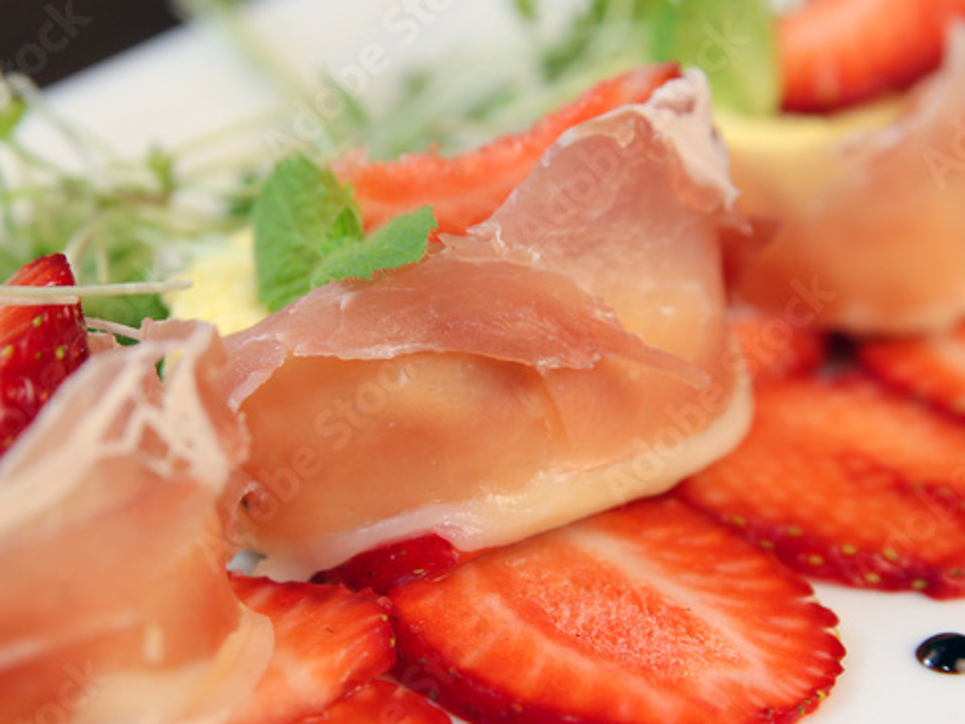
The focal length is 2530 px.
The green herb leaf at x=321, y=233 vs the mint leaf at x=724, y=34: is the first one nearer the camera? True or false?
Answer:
True.
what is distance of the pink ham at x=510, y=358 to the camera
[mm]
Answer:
243 millimeters.
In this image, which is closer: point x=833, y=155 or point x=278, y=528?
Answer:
Point x=278, y=528.
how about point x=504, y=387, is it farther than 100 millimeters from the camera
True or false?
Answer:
True.
